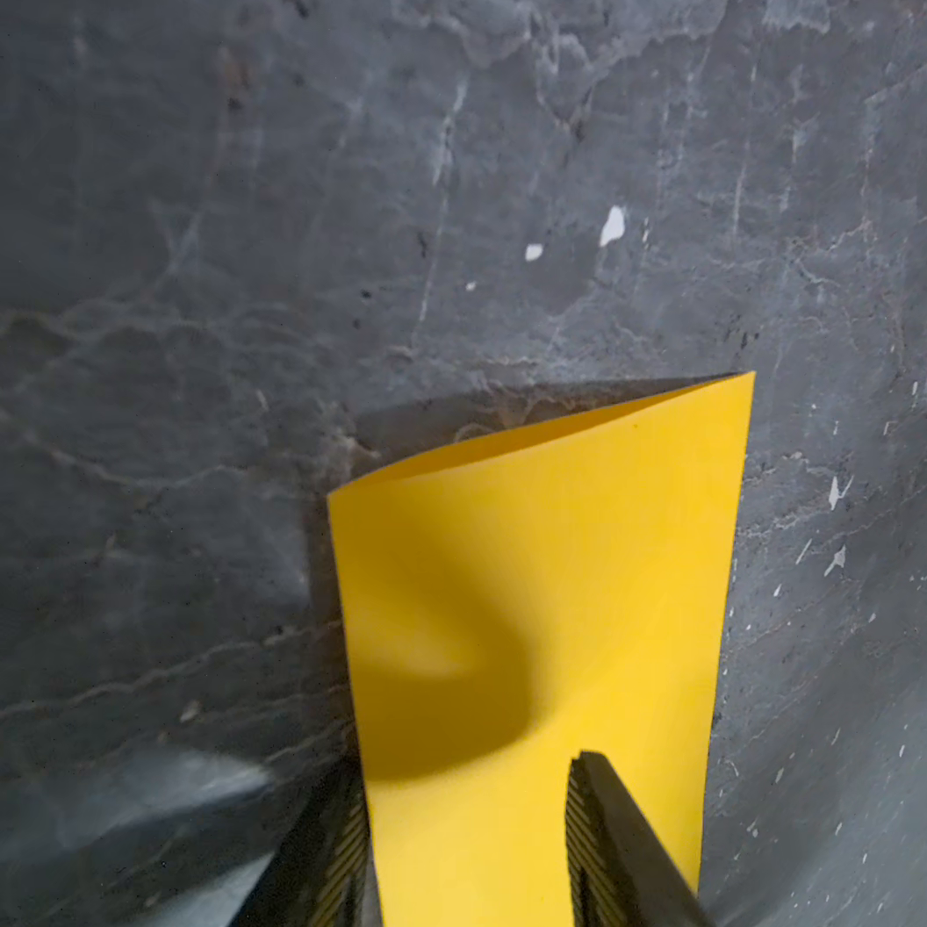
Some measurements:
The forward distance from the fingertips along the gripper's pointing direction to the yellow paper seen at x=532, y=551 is 2.1 centimetres.
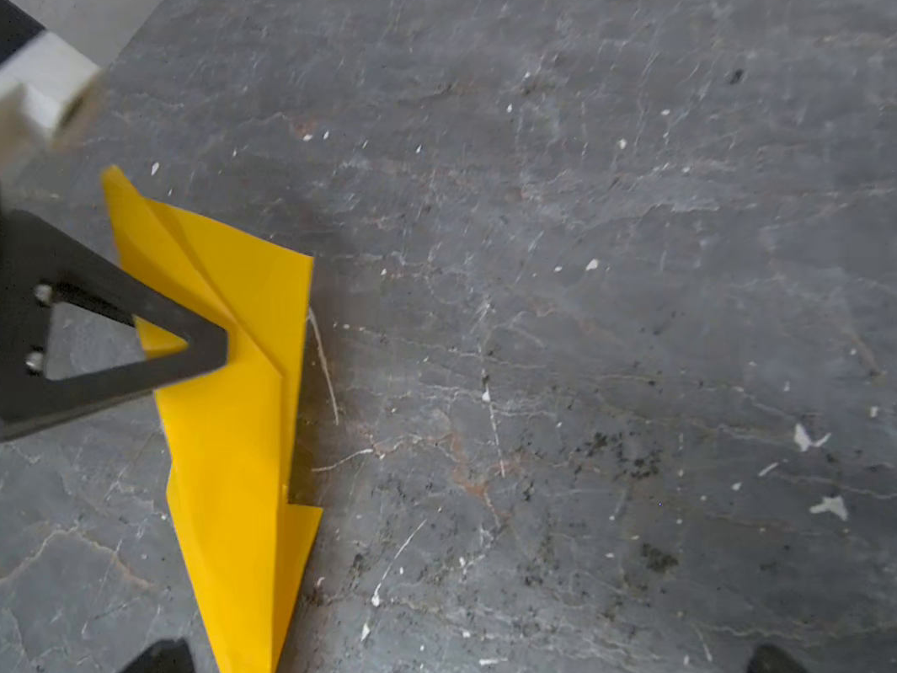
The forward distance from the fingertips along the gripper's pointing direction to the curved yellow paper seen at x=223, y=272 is 18.5 centimetres.
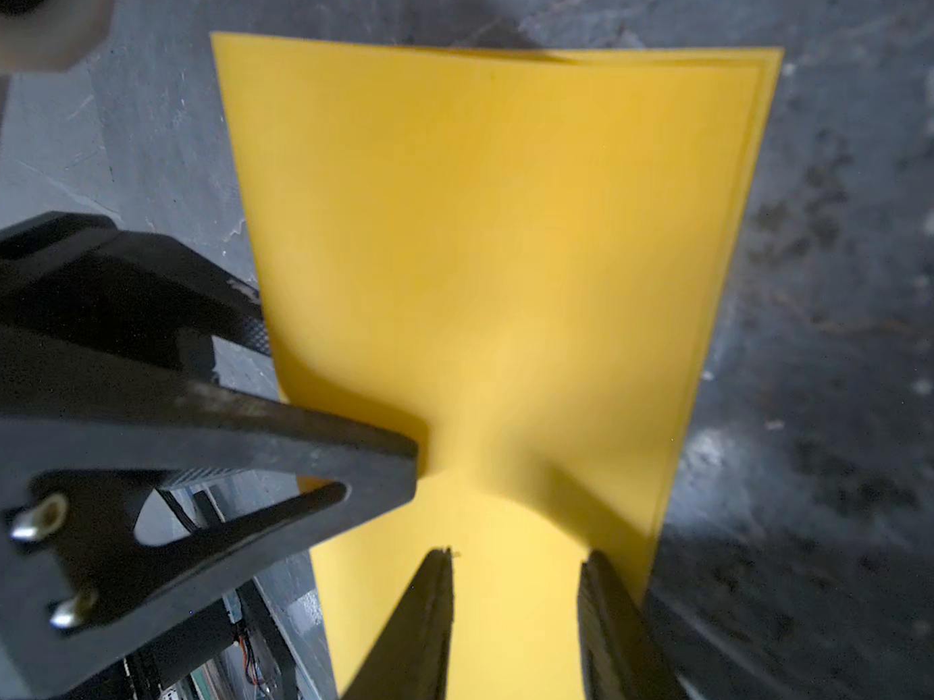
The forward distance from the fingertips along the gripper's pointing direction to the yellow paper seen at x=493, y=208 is 2.2 centimetres.
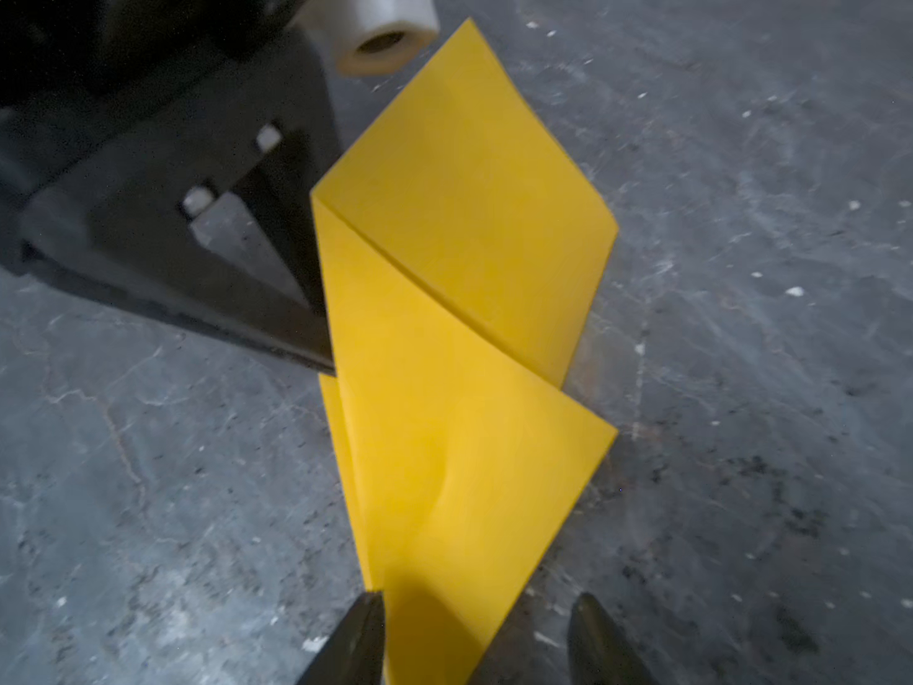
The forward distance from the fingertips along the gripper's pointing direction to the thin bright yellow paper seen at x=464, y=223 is 6.6 centimetres.
